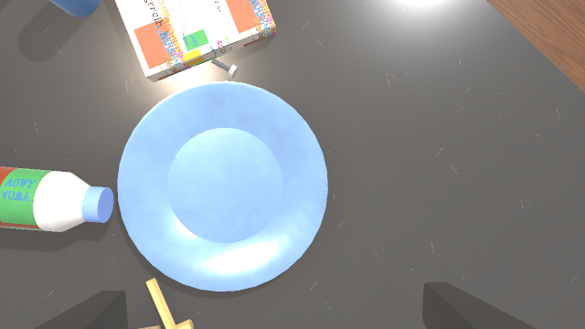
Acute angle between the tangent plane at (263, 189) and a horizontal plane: 0 deg
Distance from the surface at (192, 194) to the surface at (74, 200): 9.4 centimeters
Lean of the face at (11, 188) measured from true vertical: 67 deg
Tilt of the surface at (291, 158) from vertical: 69 deg
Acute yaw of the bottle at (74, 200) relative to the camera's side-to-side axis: 5 deg
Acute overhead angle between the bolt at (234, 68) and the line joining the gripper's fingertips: 29 deg
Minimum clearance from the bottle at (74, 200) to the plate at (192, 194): 0.5 centimeters
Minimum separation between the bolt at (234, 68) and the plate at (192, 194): 0.9 centimeters
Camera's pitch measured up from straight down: 1 deg
